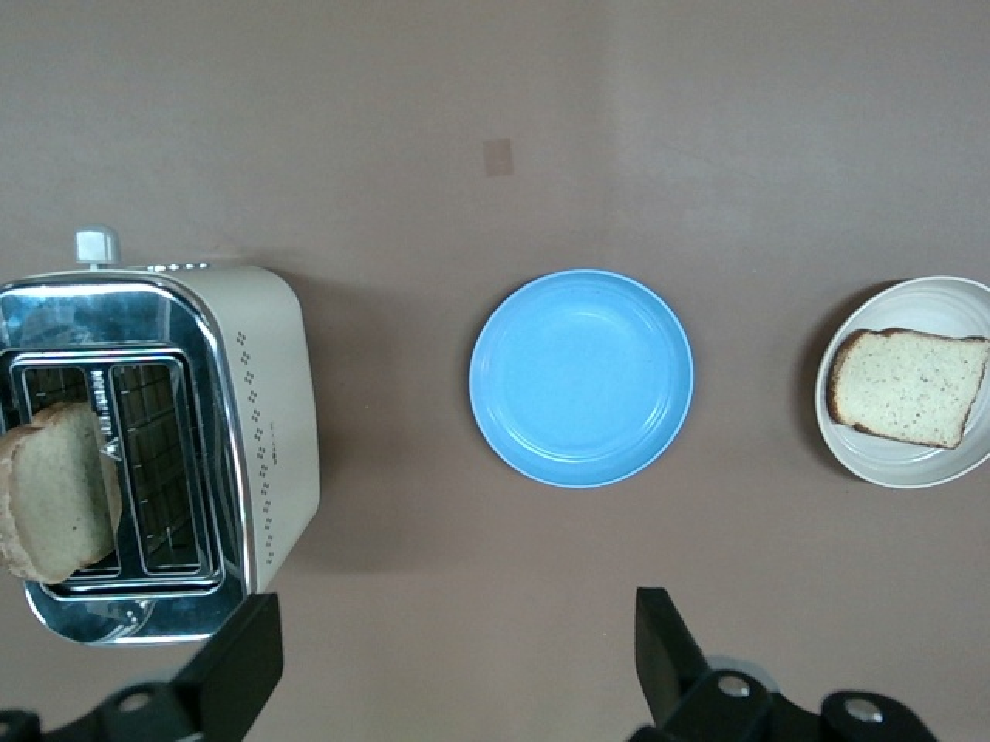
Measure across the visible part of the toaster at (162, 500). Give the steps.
True span: about 24.7 cm
Edge pixels: (147, 266), (172, 641)
Span in pixels = sqrt((172 - 147)^2 + (641 - 266)^2) = 376 px
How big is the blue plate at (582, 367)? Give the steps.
True span: about 19.8 cm
Edge pixels: (469, 378), (692, 378)
Span in pixels = 692 - 469 = 223 px
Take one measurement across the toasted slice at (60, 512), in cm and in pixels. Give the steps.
True span: about 10.6 cm
Edge pixels: (60, 405), (60, 582)
Span in pixels = 582 - 405 = 177 px
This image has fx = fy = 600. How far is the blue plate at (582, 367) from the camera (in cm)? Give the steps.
Distance from the camera = focal length * true span / span in pixels = 600 * 19.8 / 223 = 53.3 cm
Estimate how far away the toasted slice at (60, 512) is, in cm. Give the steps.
Distance from the camera = focal length * true span / span in pixels = 600 * 10.6 / 177 = 35.9 cm
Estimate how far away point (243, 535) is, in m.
0.386
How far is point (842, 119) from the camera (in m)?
0.509
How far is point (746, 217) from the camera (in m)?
0.524
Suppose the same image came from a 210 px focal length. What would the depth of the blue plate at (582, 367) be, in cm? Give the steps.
Distance from the camera = focal length * true span / span in pixels = 210 * 19.8 / 223 = 18.6 cm
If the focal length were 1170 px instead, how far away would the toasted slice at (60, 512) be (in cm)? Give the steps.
Distance from the camera = focal length * true span / span in pixels = 1170 * 10.6 / 177 = 70.1 cm
